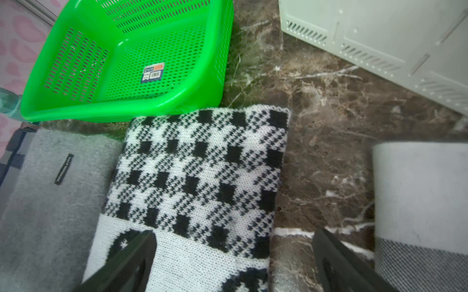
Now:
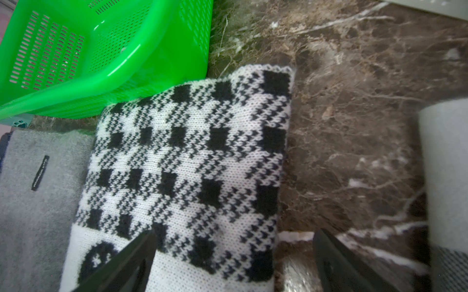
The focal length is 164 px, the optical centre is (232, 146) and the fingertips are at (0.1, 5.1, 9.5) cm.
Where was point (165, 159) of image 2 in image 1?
[189, 165]
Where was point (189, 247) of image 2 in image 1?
[208, 233]
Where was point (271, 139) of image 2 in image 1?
[273, 158]
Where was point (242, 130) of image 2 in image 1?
[253, 150]
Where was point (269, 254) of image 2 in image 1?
[268, 240]
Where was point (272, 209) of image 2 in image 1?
[271, 207]
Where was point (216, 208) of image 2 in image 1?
[230, 205]
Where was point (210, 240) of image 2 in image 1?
[225, 228]
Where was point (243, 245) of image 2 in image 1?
[250, 232]
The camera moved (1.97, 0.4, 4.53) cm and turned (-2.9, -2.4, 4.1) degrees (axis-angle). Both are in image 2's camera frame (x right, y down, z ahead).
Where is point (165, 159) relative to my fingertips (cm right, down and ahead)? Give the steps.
Match in image 1: (189, 165)
Lens distortion: small
Corrected for the turn = (189, 165) rotated by (2.9, 2.4, -4.1) degrees = (198, 159)
Shift in x = 198 - 165 = 33 px
Pixels from centre = 198 - 232 = -34 px
Depth = (focal length * move right - pixels from centre * move ahead) / shift = (164 * 1.97 - (-34) * 4.53) / 33 = (323.08 - (-154.02)) / 33 = 477.1 / 33 = 14.5 cm
Right of the camera ~ -5.9 cm
Down from the camera ~ 1.0 cm
From the fingertips = (right, down, depth) - fingertips = (-5.9, 1.0, 14.5) - (0.1, 5.1, 9.5) = (-6.0, -4.1, 5.0) cm
Between the fingers? no
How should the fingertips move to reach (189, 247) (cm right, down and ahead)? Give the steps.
Match in image 1: (208, 233)
Lens distortion: small
Corrected for the turn = (208, 233) rotated by (2.9, 2.4, -4.1) degrees = (221, 223)
Shift in x = 221 - 189 = 32 px
Pixels from centre = 221 - 232 = -11 px
Depth = (focal length * move right - pixels from centre * move ahead) / shift = (164 * 1.97 - (-11) * 4.53) / 32 = (323.08 - (-49.83)) / 32 = 372.91 / 32 = 11.7 cm
Right of the camera ~ -3.0 cm
Down from the camera ~ 6.7 cm
From the fingertips = (right, down, depth) - fingertips = (-3.0, 6.7, 11.7) - (0.1, 5.1, 9.5) = (-3.1, 1.6, 2.2) cm
Between the fingers? no
